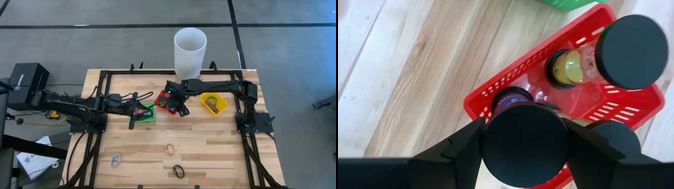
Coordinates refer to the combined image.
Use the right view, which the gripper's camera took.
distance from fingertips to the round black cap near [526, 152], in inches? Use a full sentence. The distance separating the round black cap near [526, 152] from the fingertips is 1.0 in.
